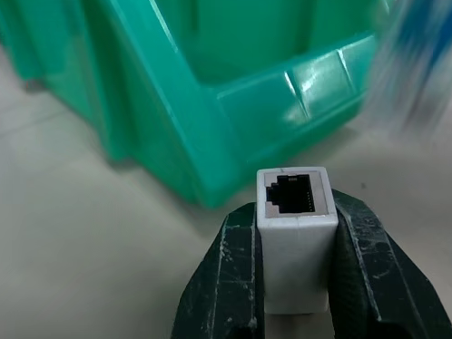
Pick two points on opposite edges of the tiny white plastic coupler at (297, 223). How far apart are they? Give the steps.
Real span ≈ 3.7 cm
Endpoints: (297, 168), (297, 314)
Span in pixels = 314 - 168 = 146 px
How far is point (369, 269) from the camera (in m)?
0.06
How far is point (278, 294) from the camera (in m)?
0.09
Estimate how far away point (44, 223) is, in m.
0.12
